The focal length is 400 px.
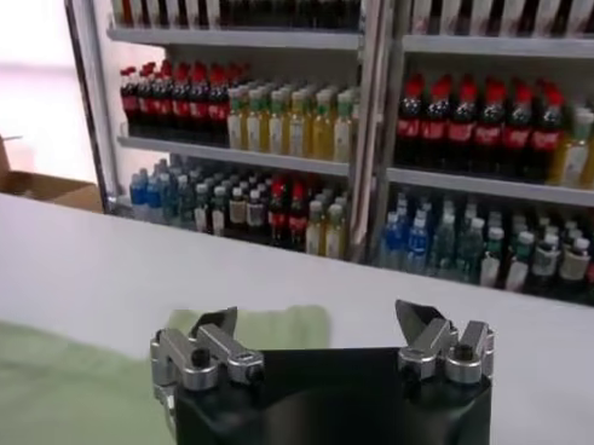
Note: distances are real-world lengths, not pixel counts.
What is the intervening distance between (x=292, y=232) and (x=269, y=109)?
16.09 inches

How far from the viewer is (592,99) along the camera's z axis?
45.83 inches

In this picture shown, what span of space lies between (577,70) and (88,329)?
1430 mm

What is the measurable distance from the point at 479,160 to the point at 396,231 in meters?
0.313

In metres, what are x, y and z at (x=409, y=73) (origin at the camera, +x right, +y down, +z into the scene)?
(0.363, -0.481, 1.285)

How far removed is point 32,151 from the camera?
2.566 meters

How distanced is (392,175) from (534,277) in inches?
19.83

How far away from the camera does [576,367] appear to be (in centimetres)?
36.8

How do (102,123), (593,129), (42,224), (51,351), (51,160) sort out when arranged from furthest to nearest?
(51,160) → (102,123) → (593,129) → (42,224) → (51,351)

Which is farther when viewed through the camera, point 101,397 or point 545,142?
point 545,142

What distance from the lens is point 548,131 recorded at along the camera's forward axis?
1.004 m

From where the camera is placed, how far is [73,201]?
2218 mm

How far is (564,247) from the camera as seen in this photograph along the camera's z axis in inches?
42.39

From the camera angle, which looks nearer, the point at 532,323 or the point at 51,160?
the point at 532,323

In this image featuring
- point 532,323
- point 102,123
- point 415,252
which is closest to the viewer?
point 532,323

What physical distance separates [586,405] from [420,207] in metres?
1.005

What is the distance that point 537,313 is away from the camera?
441 millimetres

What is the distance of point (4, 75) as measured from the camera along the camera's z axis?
94.40 inches

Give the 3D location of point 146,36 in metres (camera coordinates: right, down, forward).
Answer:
(-0.480, -0.594, 1.299)

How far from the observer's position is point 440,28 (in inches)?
40.57

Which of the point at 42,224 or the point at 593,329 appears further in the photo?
the point at 42,224

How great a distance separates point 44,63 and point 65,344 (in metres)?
2.412

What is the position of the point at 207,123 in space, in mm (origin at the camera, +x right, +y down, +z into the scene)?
(-297, -327, 1345)
